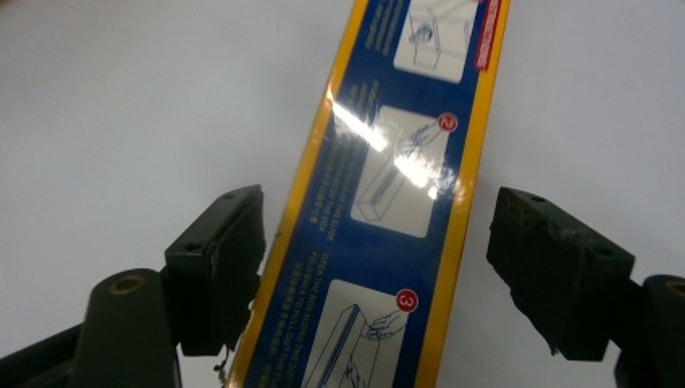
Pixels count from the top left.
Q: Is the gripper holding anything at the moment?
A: No, its fingers are open, with a gap on each side of the item between them.
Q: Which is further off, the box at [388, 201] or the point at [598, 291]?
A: the box at [388, 201]
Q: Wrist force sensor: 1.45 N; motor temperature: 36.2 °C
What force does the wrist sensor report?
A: 1.45 N
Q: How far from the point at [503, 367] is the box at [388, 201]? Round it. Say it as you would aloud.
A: nine centimetres
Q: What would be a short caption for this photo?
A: Printed box between gripper fingers
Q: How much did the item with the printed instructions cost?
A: The photo doesn't show its price, so I can't tell.
